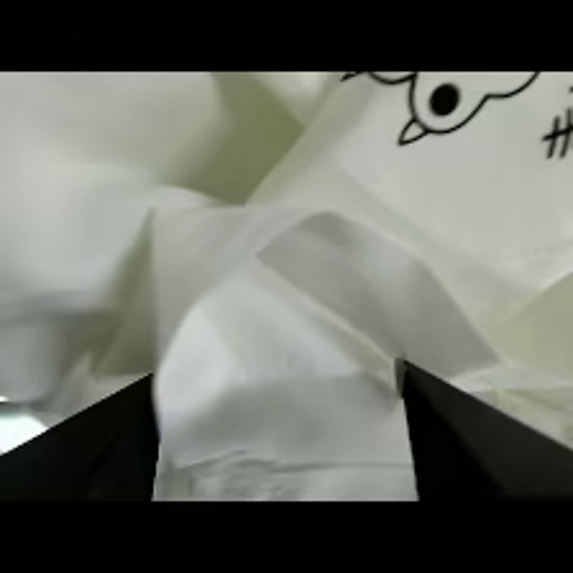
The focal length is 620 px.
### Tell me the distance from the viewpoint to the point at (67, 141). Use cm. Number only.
13.3

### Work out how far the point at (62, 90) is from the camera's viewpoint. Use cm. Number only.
12.8

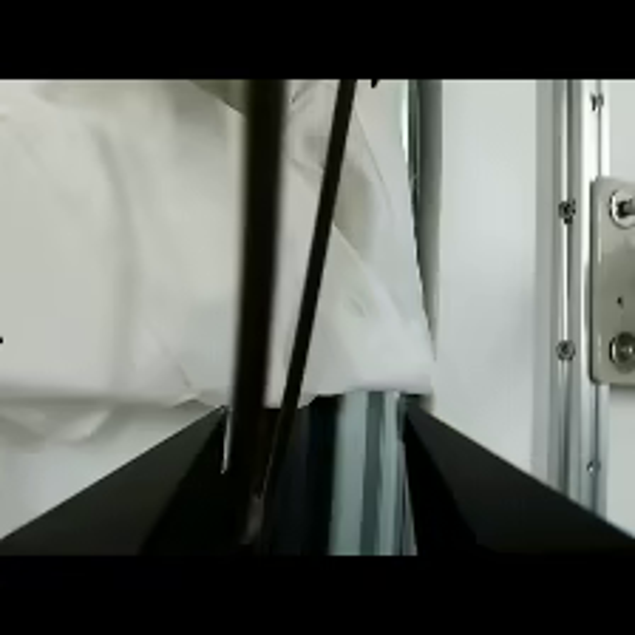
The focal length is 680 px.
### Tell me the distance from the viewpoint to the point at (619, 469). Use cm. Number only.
35.0

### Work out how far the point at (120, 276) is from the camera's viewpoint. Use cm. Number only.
21.9

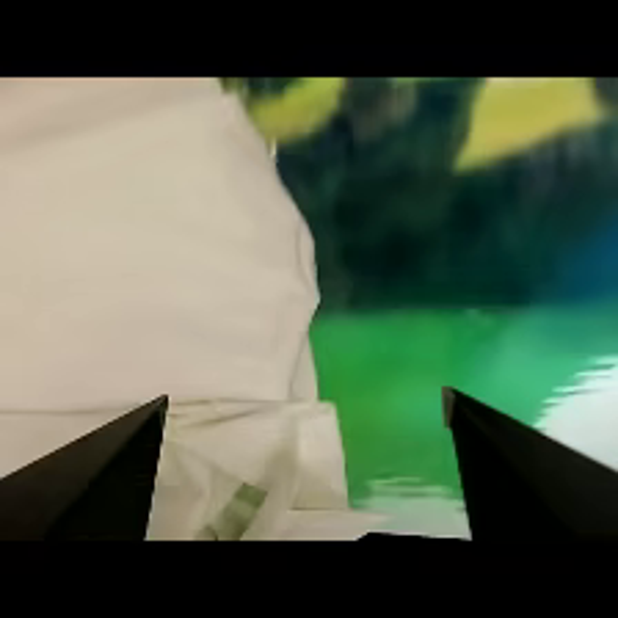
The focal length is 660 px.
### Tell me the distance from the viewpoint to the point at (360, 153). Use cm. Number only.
34.4

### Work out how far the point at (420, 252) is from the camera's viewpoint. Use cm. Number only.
34.2

